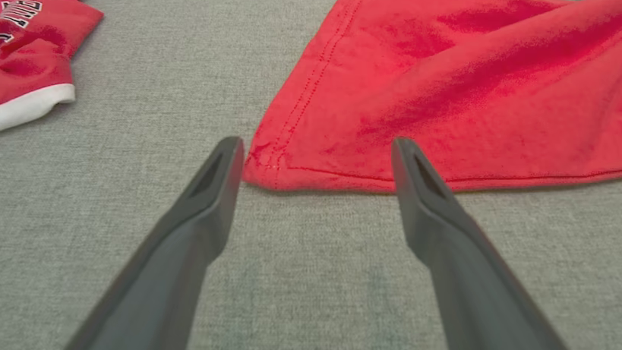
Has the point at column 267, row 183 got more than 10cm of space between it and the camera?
yes

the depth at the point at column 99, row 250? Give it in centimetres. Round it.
15cm

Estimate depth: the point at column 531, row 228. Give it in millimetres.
156mm

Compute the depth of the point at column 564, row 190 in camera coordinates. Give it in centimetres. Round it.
16cm

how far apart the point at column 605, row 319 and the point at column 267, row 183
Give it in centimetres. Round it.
14cm

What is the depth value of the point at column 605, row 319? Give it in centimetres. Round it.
14cm

